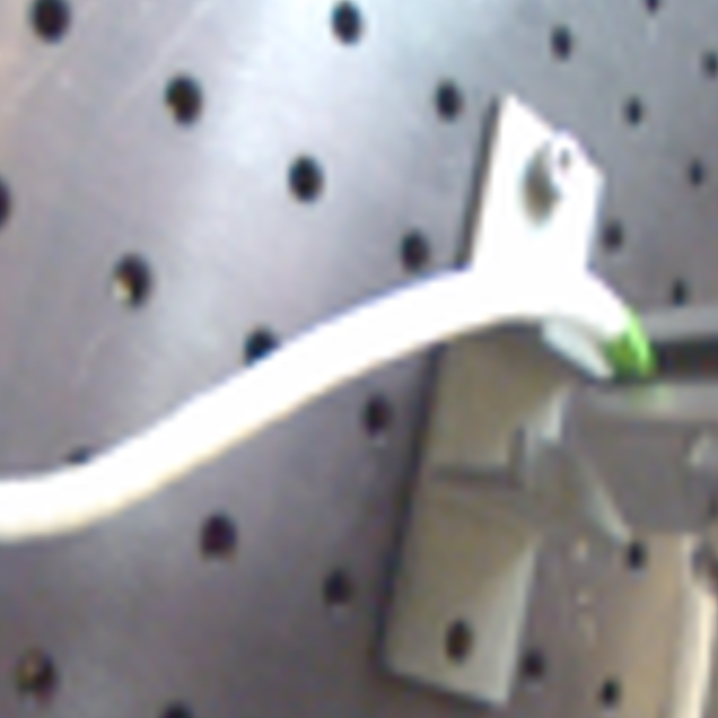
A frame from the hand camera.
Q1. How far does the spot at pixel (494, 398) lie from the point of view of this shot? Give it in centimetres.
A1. About 17.6 centimetres.

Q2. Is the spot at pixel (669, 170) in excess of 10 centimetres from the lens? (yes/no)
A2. Yes.

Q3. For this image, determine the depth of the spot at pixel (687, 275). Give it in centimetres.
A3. About 21.5 centimetres.

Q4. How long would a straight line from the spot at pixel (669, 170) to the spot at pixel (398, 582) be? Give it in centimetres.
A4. About 10.4 centimetres.

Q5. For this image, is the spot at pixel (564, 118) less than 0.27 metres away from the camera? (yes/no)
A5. Yes.

